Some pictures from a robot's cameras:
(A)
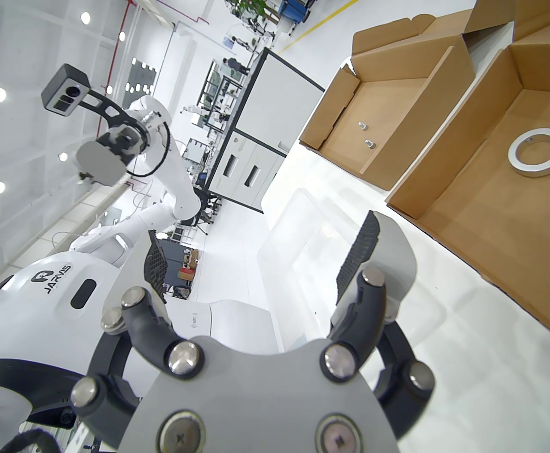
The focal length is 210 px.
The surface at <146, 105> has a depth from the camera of 15.8 inches.
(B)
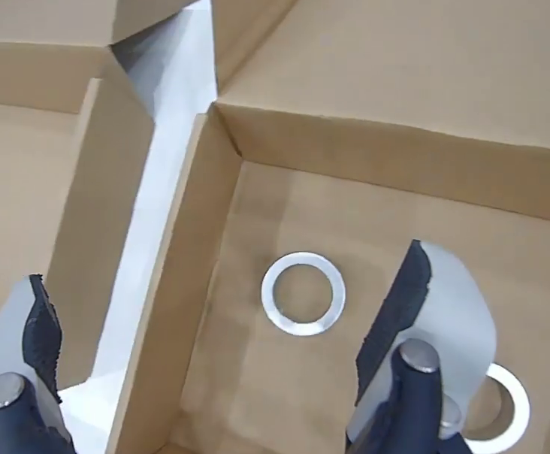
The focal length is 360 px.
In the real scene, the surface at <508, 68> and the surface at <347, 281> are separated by 5.6 inches, point to point.
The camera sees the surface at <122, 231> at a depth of 10.3 inches.
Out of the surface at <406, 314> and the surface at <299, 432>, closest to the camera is the surface at <406, 314>.
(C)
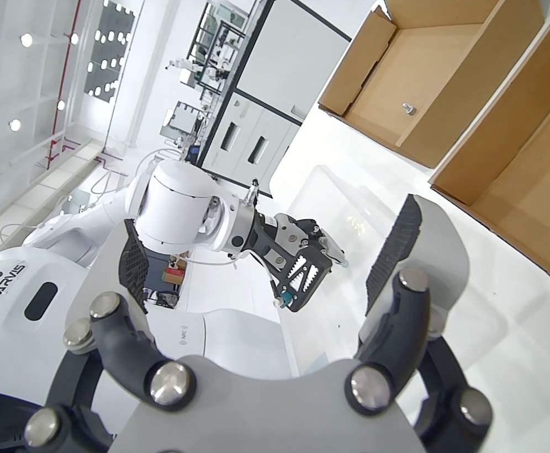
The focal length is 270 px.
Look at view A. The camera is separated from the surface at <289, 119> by 40.9 inches.
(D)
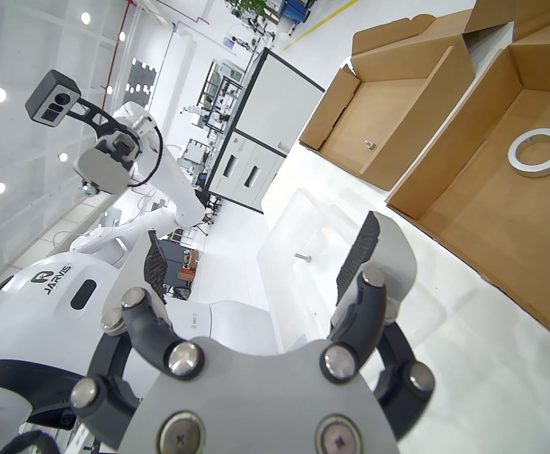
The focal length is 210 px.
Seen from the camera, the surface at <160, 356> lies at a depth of 2.4 inches.
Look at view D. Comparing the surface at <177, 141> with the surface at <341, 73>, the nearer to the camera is the surface at <341, 73>.
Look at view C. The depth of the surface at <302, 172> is 27.3 inches.
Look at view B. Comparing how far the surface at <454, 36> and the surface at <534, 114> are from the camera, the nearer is the surface at <534, 114>.
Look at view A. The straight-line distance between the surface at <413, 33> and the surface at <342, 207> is 20.0 inches.
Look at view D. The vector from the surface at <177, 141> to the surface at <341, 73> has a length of 236.5 inches.
